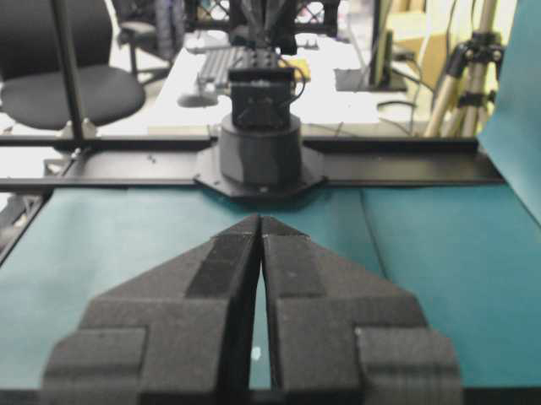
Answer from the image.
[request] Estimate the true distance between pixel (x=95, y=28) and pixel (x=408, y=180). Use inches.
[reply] 48.7 inches
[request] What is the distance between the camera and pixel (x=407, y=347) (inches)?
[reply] 3.1 inches
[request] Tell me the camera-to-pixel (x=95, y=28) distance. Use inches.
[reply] 65.7 inches
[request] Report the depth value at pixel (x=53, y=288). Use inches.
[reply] 22.9 inches
